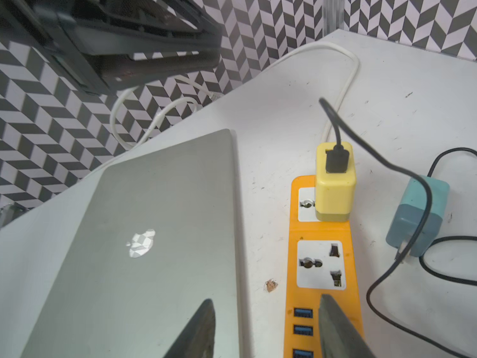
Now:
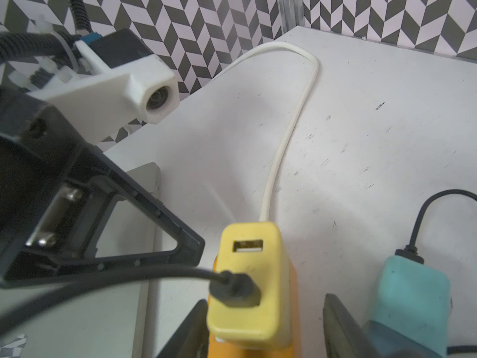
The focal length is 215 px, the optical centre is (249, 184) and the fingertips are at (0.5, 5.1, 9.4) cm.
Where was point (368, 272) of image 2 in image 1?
[395, 198]
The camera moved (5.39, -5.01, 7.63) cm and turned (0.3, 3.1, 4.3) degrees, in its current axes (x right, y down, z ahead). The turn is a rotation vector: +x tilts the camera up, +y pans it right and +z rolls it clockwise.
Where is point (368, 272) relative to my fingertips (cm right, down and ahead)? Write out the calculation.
In image 1: (395, 198)
Lens distortion: small
With the camera's turn undone = (395, 198) rotated by (-0.3, -3.1, -4.3) degrees = (379, 188)
Disparity in y = 188 - 272 = -84 px
Pixels from centre = 188 - 184 = 4 px
Depth = (focal length × move down - pixels from centre × move ahead) / disparity = (215 × (-5.01) - 4 × 7.63) / (-84) = (-1077.15 - 30.52) / (-84) = -1107.67 / (-84) = 13.2 cm
Right of the camera ≈ 7.3 cm
Down from the camera ≈ 5.0 cm
Offset = (right, down, depth) - fingertips = (7.3, 5.0, 13.2) - (0.5, 5.1, 9.4) = (6.8, -0.1, 3.8) cm
Would the fingertips close on that exact spot? no
